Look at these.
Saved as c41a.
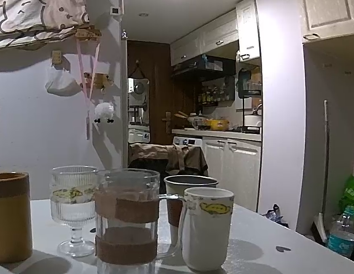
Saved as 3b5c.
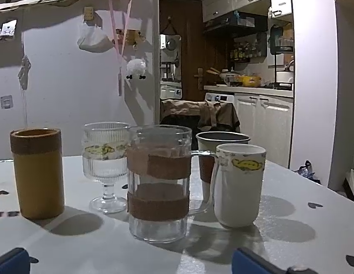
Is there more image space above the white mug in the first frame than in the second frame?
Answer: Yes
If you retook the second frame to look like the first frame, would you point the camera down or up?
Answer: Up
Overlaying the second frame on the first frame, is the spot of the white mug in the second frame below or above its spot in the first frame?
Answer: Above
